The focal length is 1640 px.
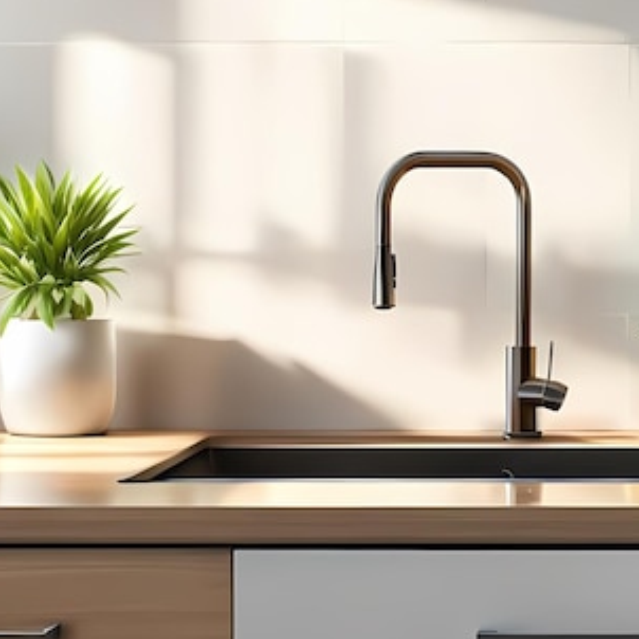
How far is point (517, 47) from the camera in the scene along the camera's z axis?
2.24 m

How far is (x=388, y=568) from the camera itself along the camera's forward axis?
1509 mm

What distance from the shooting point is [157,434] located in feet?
7.21

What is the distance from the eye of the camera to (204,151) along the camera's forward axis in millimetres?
2272

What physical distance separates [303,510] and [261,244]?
814mm

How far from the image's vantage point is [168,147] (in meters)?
2.27

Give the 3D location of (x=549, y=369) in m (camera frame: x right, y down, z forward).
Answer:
(0.31, 0.07, 2.23)

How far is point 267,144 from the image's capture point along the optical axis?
7.44 ft

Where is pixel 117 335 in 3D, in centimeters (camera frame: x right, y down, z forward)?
(-28, 2, 229)

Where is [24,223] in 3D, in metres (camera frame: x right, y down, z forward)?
(-0.38, -0.13, 2.16)

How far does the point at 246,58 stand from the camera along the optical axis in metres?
2.26

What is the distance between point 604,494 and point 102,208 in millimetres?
884

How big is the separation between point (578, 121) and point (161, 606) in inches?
40.4

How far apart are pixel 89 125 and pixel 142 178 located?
0.34 ft

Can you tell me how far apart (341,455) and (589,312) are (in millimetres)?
411

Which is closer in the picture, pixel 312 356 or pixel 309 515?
pixel 309 515

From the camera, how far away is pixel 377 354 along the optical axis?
89.2 inches

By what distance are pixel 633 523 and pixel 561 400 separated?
58cm

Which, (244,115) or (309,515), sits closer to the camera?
(309,515)

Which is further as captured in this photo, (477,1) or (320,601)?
(477,1)

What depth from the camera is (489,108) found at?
2.25m
